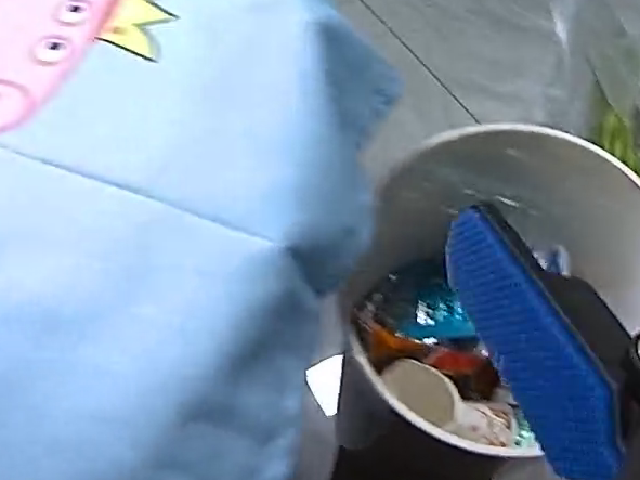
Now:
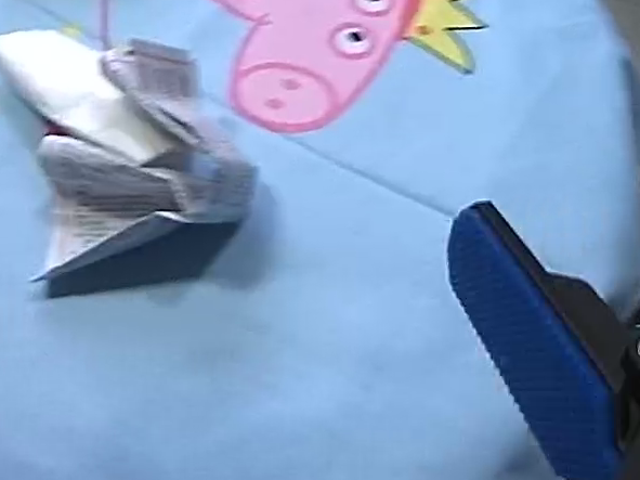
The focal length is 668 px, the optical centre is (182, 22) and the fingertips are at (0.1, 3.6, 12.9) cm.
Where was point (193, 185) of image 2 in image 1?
out of view
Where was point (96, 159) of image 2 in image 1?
out of view
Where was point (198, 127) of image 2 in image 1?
out of view
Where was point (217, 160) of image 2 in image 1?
out of view
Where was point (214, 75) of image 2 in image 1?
out of view
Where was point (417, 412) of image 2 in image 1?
[86, 364]
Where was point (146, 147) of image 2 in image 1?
out of view
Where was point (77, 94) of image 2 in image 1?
out of view
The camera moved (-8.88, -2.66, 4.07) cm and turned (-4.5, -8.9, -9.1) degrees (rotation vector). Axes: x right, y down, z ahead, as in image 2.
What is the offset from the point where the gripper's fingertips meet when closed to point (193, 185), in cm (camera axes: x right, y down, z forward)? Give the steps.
In image 1: out of view, so can't triangulate
Depth by eye ~ 20.1 cm
Right of the camera = (x - centre x) * depth / focal length = (193 - 182) * 20.1 / 668 = 0.3 cm
Down from the camera = (y - centre y) * depth / focal length = (185 - 22) * 20.1 / 668 = 4.9 cm
From the fingertips = (right, down, depth) - fingertips = (0.3, 4.9, 20.1) - (0.1, 3.6, 12.9) = (0.2, 1.3, 7.2) cm
Would the fingertips close on that exact spot? no
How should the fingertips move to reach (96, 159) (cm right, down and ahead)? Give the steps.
In image 1: out of view, so can't triangulate
Depth by eye ~ 22.3 cm
Right of the camera = (x - centre x) * depth / focal length = (96 - 182) * 22.3 / 668 = -2.9 cm
Down from the camera = (y - centre y) * depth / focal length = (159 - 22) * 22.3 / 668 = 4.6 cm
From the fingertips = (right, down, depth) - fingertips = (-2.9, 4.6, 22.3) - (0.1, 3.6, 12.9) = (-3.0, 1.0, 9.4) cm
Would the fingertips close on that exact spot? no
